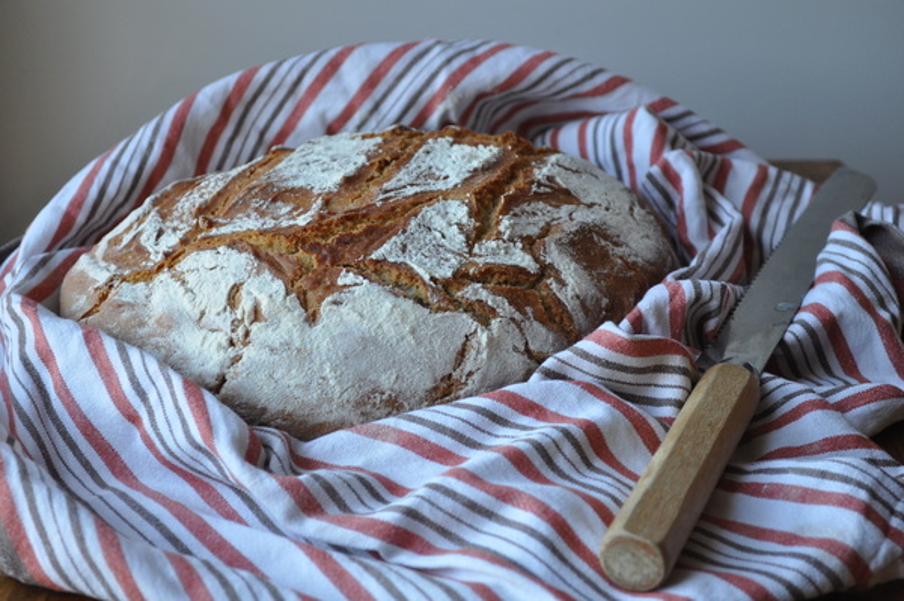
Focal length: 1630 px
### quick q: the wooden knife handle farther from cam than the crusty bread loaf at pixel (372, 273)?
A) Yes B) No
B

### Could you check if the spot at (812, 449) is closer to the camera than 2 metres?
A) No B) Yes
B

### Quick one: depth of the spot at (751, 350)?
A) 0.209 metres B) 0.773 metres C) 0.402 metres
B

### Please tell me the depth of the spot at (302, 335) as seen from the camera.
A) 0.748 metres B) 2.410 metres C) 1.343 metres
A

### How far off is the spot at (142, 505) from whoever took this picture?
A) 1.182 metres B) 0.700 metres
B

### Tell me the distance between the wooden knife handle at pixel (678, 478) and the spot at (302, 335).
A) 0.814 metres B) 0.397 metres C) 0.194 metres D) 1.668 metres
C

